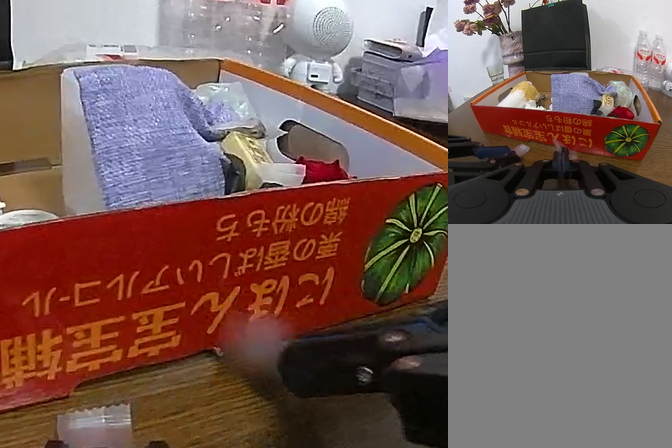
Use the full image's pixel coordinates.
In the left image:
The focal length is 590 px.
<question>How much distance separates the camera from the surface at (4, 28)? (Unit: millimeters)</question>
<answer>414mm</answer>
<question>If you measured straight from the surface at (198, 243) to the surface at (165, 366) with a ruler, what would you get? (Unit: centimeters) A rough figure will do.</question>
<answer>6cm</answer>
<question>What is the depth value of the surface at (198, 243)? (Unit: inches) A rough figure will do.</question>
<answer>7in</answer>
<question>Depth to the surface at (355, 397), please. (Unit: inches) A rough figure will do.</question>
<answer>8in</answer>
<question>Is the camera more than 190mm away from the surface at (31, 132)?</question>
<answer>yes</answer>
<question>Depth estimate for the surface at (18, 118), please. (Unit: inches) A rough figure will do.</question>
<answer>14in</answer>
